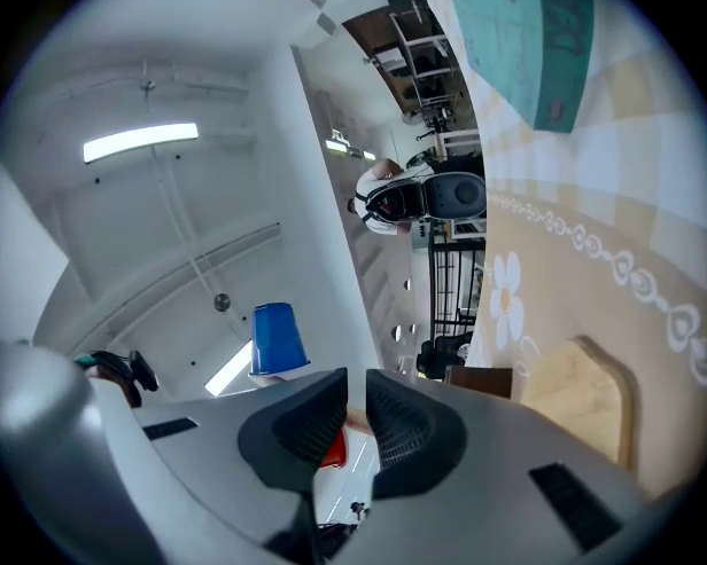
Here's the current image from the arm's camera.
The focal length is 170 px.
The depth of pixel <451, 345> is 6.1 ft.
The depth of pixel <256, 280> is 8.9 ft.
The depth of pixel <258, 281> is 9.0 ft.
